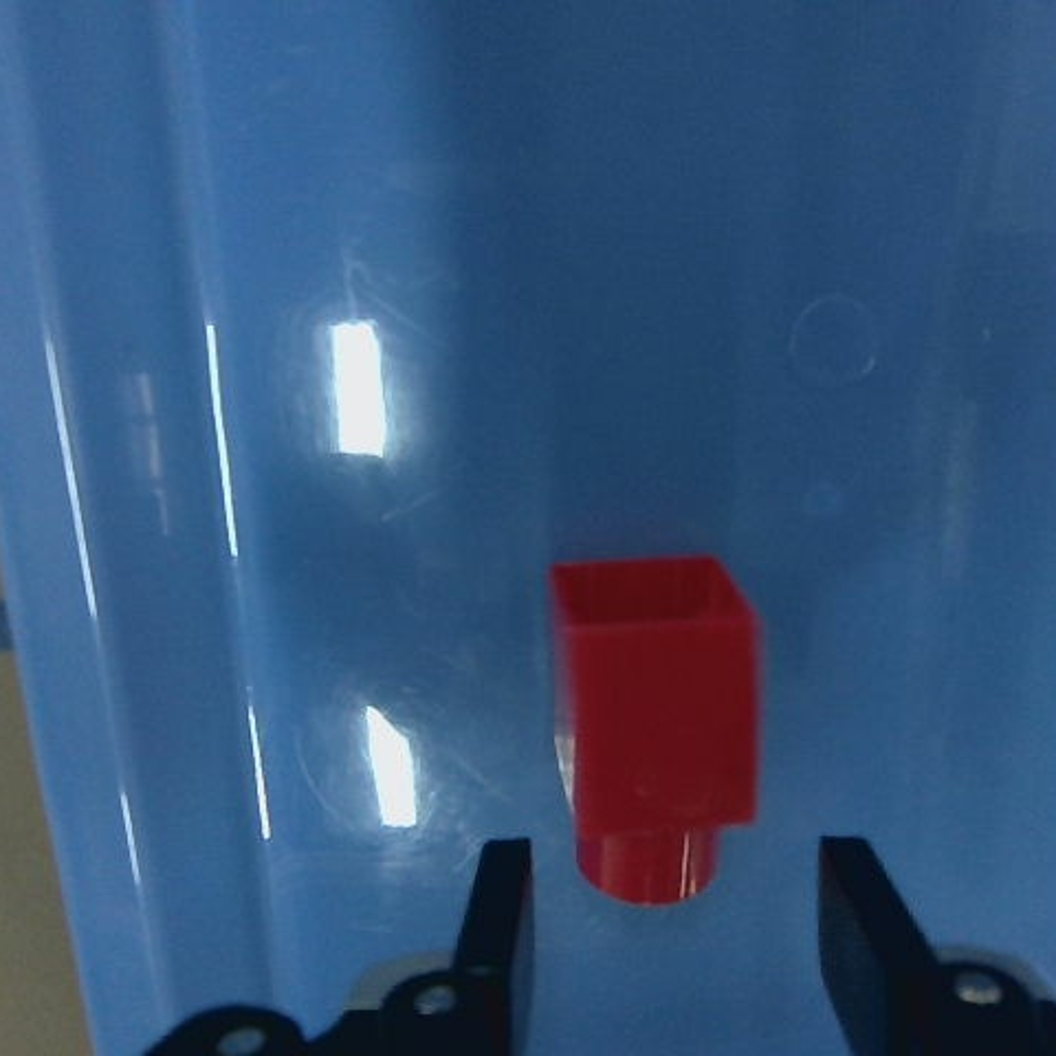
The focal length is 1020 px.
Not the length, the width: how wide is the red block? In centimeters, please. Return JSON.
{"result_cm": 3.0}

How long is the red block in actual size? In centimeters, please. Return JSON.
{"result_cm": 5.9}

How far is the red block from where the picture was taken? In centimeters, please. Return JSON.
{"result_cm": 15.9}

